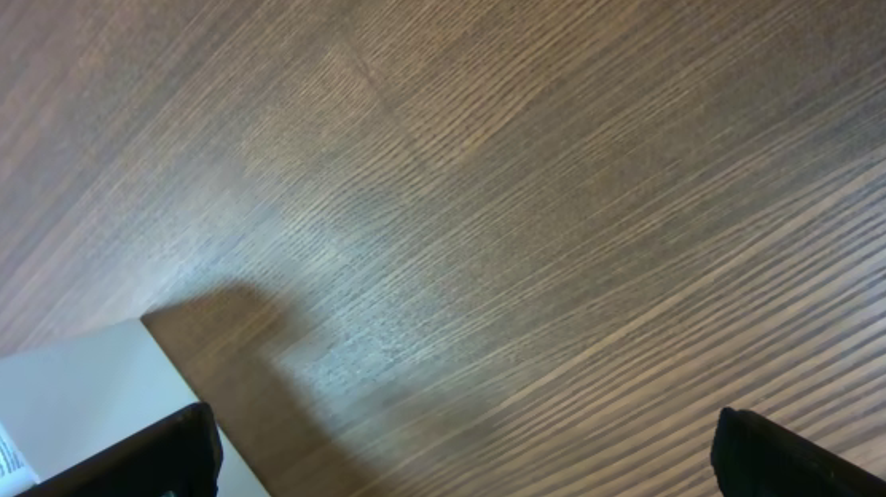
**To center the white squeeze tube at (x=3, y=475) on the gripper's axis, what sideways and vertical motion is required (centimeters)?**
24.1 cm to the left; 14.5 cm down

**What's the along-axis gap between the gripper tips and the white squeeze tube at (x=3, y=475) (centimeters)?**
~11.3 cm

